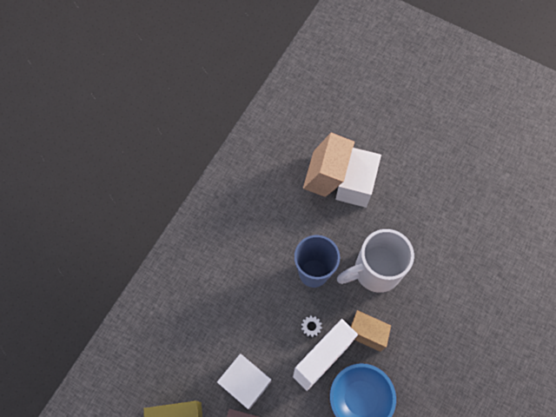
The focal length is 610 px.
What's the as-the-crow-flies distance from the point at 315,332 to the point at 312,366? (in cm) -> 14.3 cm.
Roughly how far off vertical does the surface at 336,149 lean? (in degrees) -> 74°.
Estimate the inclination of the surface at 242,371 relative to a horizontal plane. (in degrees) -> 0°.
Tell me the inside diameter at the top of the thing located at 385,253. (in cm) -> 7.0 cm.
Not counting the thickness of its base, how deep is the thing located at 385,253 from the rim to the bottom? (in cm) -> 8.4 cm.
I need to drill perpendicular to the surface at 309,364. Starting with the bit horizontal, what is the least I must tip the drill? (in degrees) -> 90°.
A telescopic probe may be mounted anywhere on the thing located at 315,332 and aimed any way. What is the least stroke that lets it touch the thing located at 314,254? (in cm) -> 4.8 cm.
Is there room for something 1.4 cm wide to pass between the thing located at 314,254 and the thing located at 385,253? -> No.
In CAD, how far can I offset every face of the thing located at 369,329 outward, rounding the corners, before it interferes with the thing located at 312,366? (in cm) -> 1.4 cm.
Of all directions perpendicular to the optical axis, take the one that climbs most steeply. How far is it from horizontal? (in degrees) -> 20°.
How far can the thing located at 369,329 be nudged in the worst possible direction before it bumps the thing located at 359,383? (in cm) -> 2.8 cm.
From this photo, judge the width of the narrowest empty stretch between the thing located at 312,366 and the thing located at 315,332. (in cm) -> 1.6 cm.
